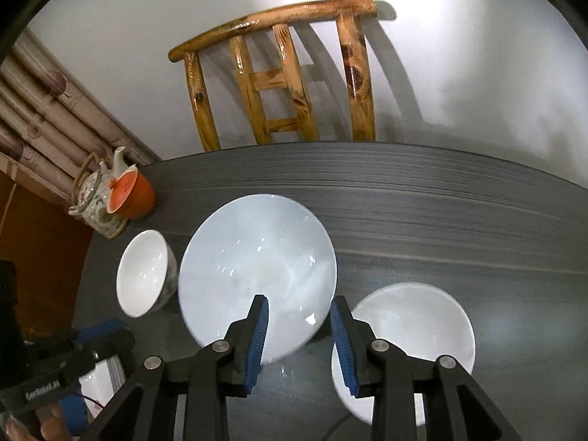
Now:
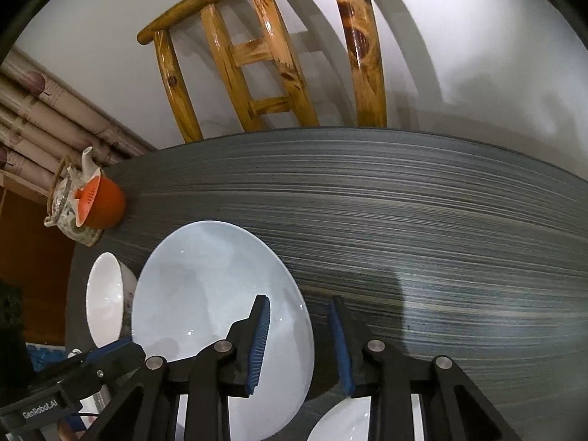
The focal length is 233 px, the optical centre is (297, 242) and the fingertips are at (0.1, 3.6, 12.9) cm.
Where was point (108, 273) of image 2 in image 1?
[146, 250]
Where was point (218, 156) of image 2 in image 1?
[240, 161]
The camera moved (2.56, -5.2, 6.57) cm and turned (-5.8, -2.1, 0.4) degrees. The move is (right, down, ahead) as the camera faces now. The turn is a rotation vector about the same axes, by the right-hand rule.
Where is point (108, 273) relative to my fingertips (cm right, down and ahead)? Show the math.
Same point in image 1: (146, 250)
Lens distortion: too large to triangulate
Estimated depth ≈ 20.4 cm
Right of the camera ≈ -22.0 cm
Down from the camera ≈ 3.7 cm
Offset = (right, down, depth) - fingertips = (-22.0, 3.7, 20.4) - (0.1, 3.6, 12.9) = (-22.1, 0.1, 7.5) cm
If I closed now, would that point be between the fingertips? no
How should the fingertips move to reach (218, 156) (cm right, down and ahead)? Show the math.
Same point in image 1: (240, 161)
Lens distortion: too large to triangulate
Estimated depth ≈ 24.1 cm
Right of the camera ≈ -8.9 cm
Down from the camera ≈ -9.7 cm
Offset = (right, down, depth) - fingertips = (-8.9, -9.7, 24.1) - (0.1, 3.6, 12.9) = (-9.0, -13.3, 11.2) cm
If I closed now, would that point be between the fingertips? no
